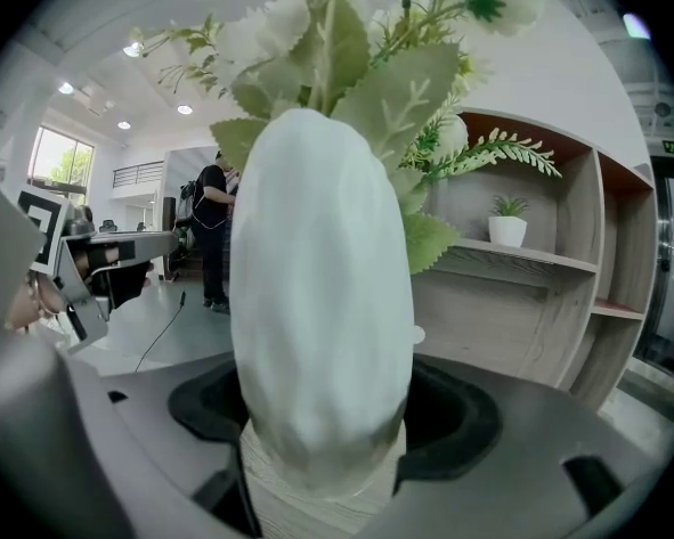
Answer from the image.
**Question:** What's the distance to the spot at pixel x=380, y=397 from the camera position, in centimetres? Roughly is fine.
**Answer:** approx. 6 centimeters

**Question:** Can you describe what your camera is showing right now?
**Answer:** A white vase with leafy stems and pale flowers stands between the gripper's jaws, with a wooden shelf holding a small potted plant behind it and a person standing in the bright room on the left.

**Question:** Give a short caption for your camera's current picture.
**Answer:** White vase between gripper jaws

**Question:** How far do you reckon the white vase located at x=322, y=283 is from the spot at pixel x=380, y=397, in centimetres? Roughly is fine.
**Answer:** approx. 6 centimeters

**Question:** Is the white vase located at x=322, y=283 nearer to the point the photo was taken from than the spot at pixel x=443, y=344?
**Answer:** yep

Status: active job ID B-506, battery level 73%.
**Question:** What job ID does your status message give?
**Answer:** The active job ID is B-506.

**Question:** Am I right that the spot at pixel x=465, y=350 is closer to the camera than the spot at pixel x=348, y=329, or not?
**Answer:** nope

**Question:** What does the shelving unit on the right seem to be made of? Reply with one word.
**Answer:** Wood

